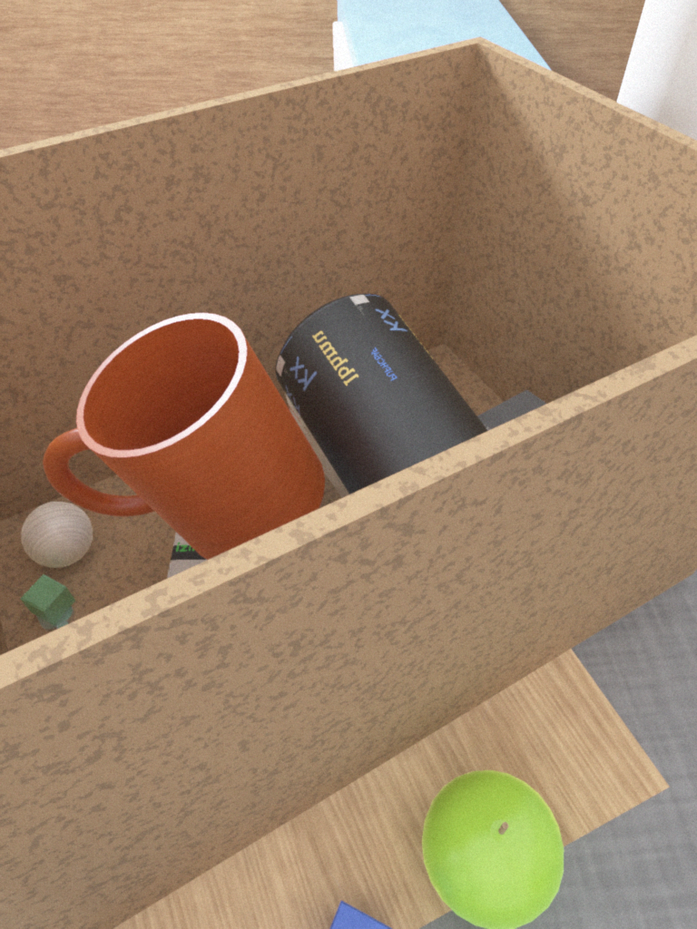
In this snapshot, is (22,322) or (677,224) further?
(22,322)

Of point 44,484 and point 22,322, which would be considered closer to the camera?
point 22,322

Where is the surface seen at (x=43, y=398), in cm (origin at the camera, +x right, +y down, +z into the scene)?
(-17.9, -3.9, 39.1)

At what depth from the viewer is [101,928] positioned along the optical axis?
0.938 feet

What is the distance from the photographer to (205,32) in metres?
2.23

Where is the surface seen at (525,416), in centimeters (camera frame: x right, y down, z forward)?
(5.0, -1.3, 18.7)

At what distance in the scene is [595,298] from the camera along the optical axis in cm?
37.5

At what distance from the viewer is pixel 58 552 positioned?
38.9cm

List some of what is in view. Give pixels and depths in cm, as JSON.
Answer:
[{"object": "block", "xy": [48, 599], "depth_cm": 37.4}, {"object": "mug", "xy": [206, 464], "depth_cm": 24.8}]

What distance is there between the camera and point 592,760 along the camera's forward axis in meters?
0.34

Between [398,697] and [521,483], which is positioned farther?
[398,697]

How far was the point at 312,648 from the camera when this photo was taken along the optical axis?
20.3 centimetres

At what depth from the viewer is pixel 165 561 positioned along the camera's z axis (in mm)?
414

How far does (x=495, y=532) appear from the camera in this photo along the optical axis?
214 mm

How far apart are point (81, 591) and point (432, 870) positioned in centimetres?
24.9

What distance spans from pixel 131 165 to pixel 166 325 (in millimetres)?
104

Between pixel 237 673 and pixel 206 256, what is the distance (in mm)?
268

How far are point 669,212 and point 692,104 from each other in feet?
0.23
